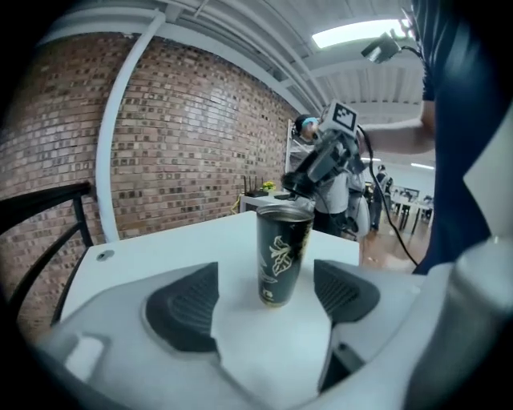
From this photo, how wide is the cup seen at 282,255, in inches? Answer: Close to 2.9 inches.
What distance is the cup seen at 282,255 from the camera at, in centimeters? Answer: Close to 17.6 centimeters.
